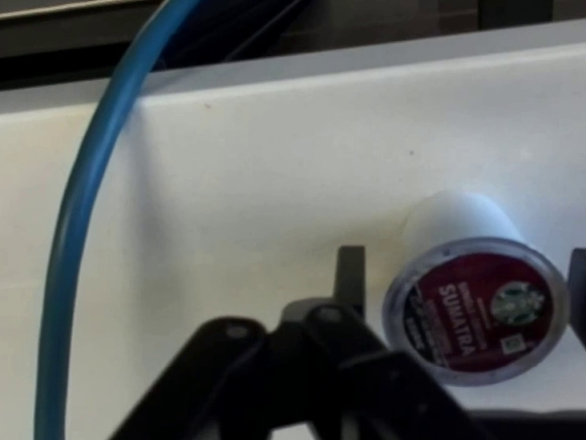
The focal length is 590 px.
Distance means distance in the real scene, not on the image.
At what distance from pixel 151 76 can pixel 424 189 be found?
0.100 metres

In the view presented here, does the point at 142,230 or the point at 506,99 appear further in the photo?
the point at 142,230

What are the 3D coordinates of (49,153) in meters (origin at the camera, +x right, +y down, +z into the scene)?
(-0.080, -0.022, 0.204)

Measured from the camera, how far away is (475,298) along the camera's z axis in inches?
6.12

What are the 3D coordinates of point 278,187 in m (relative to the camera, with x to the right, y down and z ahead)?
(-0.005, -0.011, 0.199)

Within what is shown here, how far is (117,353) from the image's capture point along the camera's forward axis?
0.239 meters

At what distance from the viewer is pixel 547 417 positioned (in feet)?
0.302

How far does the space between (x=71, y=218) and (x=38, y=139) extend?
39mm

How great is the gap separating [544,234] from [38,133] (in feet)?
0.563

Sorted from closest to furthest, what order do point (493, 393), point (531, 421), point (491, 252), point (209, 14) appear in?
point (531, 421) < point (491, 252) < point (493, 393) < point (209, 14)

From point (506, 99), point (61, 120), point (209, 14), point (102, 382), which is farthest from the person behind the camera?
point (209, 14)

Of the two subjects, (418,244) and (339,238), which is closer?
(418,244)

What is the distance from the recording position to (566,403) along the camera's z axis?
224 mm

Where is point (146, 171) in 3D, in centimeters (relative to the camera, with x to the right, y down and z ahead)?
(-4.8, -1.6, 20.2)

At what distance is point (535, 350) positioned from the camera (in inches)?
6.25

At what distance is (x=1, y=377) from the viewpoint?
0.252 metres

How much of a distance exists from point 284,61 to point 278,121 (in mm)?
27

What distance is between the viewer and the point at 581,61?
0.549 feet

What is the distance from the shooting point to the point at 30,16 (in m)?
0.243

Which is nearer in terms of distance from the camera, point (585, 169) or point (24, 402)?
point (585, 169)

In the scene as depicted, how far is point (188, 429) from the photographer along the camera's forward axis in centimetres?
9.2

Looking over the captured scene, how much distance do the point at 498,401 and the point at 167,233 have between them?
0.471ft

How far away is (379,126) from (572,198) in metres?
0.069
